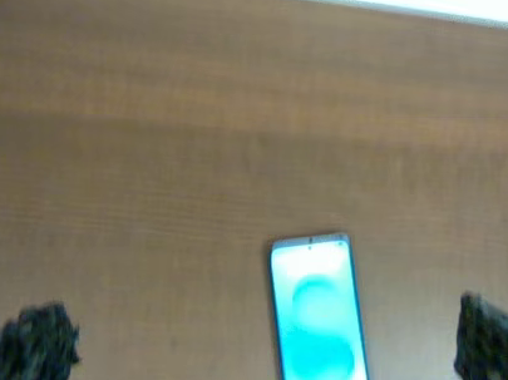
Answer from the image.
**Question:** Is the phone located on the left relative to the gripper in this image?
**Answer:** no

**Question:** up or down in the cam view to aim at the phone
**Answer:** down

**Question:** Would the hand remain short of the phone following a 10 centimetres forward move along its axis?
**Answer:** yes

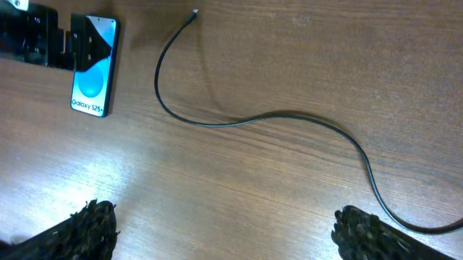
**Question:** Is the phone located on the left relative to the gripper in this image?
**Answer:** yes

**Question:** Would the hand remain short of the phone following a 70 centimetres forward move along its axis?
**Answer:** no

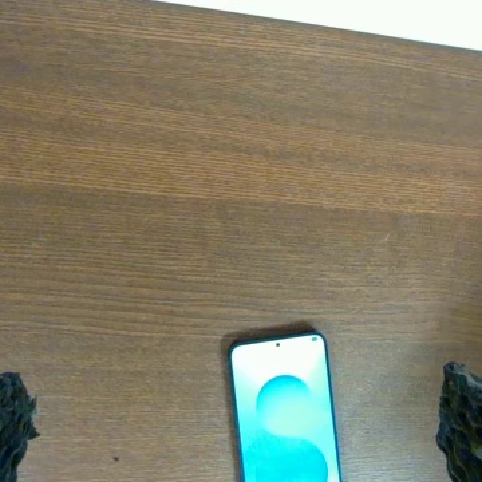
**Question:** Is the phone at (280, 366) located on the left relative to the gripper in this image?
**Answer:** no

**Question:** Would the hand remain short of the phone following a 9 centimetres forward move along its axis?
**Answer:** yes

